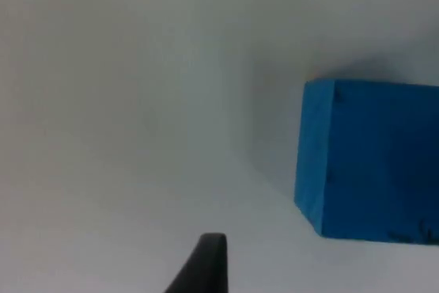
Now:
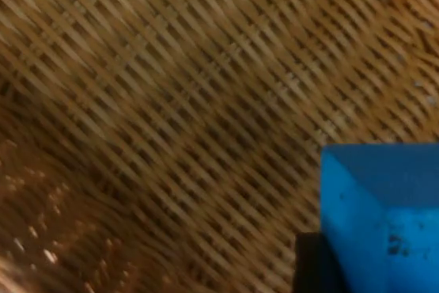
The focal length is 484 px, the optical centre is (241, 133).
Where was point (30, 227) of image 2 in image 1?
out of view
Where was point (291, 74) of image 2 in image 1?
out of view
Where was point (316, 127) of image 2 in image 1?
out of view
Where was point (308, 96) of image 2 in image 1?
out of view
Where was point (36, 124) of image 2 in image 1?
out of view
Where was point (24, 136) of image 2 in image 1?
out of view
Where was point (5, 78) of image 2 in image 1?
out of view
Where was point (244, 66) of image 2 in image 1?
out of view
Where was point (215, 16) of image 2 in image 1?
out of view
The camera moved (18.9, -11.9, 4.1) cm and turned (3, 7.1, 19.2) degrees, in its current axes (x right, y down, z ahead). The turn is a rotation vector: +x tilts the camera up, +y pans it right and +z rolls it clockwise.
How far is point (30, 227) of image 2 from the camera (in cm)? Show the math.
In image 1: out of view, so can't triangulate
Estimated depth ≈ 14.5 cm
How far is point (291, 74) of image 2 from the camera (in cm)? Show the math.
In image 1: out of view, so can't triangulate
Estimated depth ≈ 19.2 cm
